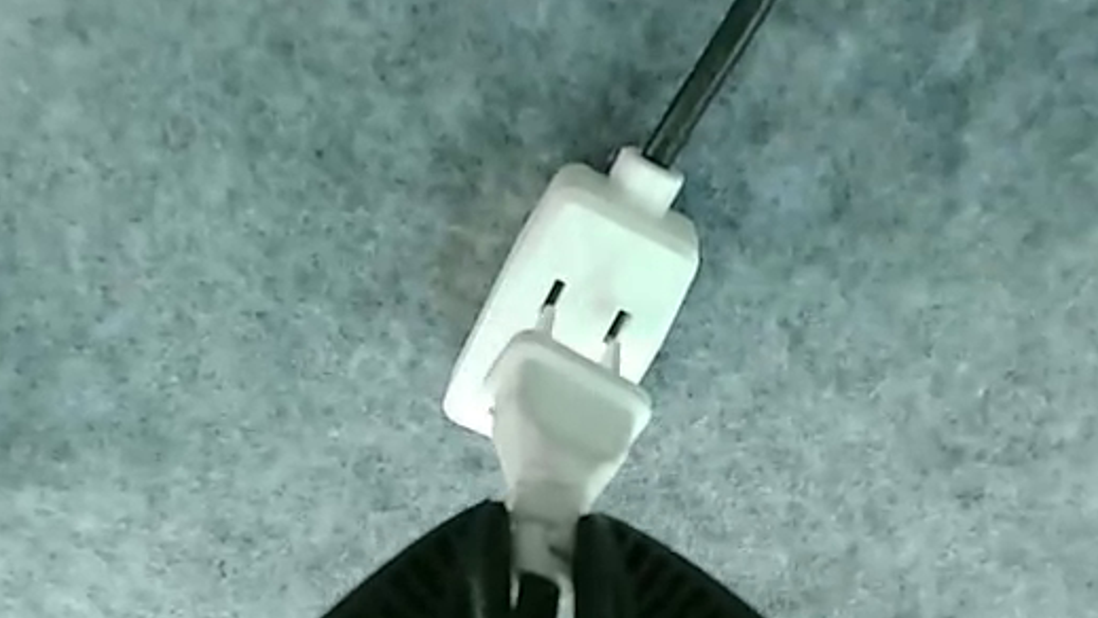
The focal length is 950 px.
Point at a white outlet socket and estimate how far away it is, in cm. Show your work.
Pixel: (578, 282)
Edges: (505, 264), (660, 342)
Size in pixels = √((660 - 505)² + (342 - 264)²) = 174 px
True size ≈ 2.9 cm
Depth = focal length · true size / size in pixels = 950 · 2.9 / 174 = 15.8 cm
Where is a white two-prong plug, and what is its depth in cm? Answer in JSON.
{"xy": [561, 420], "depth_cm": 13.4}
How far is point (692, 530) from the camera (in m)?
0.203
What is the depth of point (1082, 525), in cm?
20.2
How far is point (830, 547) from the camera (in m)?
0.205
